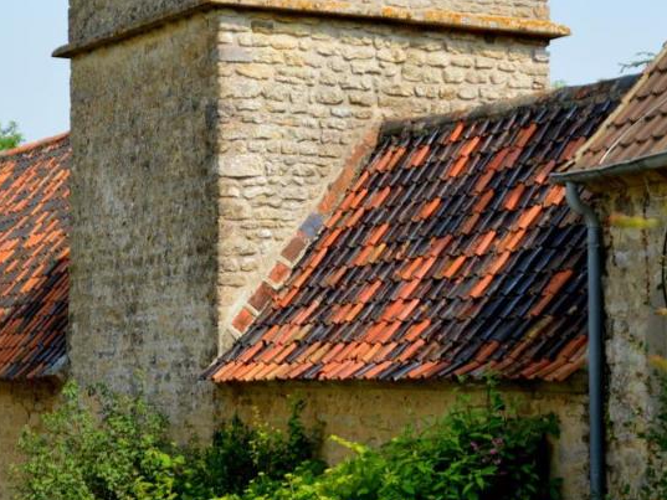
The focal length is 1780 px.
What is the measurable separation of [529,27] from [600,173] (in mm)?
5961

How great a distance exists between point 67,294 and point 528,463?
322 inches

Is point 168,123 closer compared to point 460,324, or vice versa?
point 460,324

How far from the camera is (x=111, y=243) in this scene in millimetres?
17378

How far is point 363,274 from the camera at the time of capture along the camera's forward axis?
592 inches

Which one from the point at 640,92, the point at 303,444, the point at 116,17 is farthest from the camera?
the point at 116,17

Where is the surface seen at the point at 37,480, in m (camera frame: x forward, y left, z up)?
(15.27, 2.53, -1.97)

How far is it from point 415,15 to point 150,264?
11.1 ft

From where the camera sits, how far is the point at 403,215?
50.2 feet

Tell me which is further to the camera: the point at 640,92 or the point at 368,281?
the point at 368,281

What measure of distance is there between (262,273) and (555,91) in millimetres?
3047

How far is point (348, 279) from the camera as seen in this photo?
49.6 ft

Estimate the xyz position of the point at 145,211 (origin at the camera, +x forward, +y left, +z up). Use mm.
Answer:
(16830, 1774, 364)

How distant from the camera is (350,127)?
16.4 m

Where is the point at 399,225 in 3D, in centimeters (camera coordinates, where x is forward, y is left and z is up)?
(1522, -56, 21)

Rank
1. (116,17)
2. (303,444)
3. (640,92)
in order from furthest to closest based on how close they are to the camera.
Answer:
(116,17), (303,444), (640,92)

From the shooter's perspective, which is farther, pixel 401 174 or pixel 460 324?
pixel 401 174

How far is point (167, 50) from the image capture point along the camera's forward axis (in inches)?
652

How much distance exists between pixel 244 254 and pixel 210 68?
1685mm

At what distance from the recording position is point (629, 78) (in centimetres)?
1391

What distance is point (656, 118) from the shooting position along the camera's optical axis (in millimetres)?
11407

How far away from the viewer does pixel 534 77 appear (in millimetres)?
17292

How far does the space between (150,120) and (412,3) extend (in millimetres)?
2704
